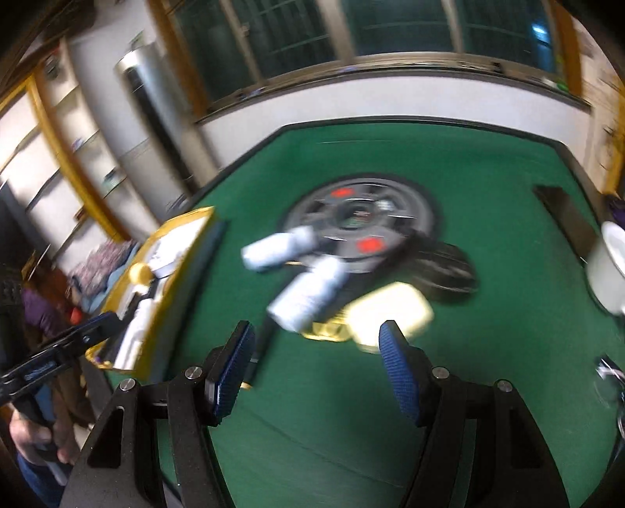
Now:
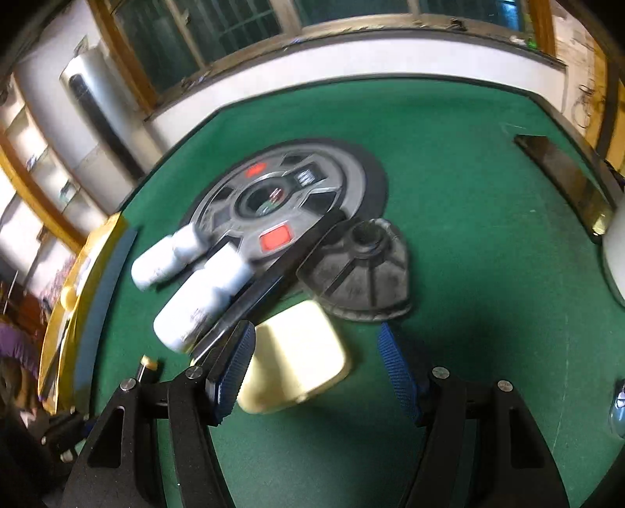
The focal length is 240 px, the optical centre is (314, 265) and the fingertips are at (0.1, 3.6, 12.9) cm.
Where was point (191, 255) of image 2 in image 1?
[305, 249]
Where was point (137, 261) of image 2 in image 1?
[249, 247]
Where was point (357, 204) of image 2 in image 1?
[429, 230]
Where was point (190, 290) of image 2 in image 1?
[307, 277]
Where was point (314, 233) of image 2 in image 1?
[399, 246]
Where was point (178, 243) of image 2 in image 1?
[298, 238]
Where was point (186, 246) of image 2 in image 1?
[305, 241]
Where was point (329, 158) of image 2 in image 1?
[402, 193]
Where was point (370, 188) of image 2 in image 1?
[436, 220]
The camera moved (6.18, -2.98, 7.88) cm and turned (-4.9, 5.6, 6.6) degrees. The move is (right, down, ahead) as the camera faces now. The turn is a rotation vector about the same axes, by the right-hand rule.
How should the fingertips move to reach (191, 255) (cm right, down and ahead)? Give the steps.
Match in image 1: (305, 249)
Lens distortion: too large to triangulate
Depth by eye ≈ 18.7 cm
Right of the camera ≈ -10.5 cm
Down from the camera ≈ -0.9 cm
Offset = (right, down, depth) - fingertips = (-10.5, -0.9, 18.7) - (0.1, 3.6, 12.9) = (-10.6, -4.5, 5.8) cm
Is that point where the fingertips would close? no
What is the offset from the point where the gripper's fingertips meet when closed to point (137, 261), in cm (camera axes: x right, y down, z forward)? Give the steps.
Match in image 1: (249, 247)
Lens distortion: too large to triangulate
Depth by eye ≈ 18.0 cm
Right of the camera ≈ -16.6 cm
Down from the camera ≈ -0.4 cm
Offset = (right, down, depth) - fingertips = (-16.6, -0.4, 18.0) - (0.1, 3.6, 12.9) = (-16.7, -4.0, 5.1) cm
Is that point where the fingertips would close? no
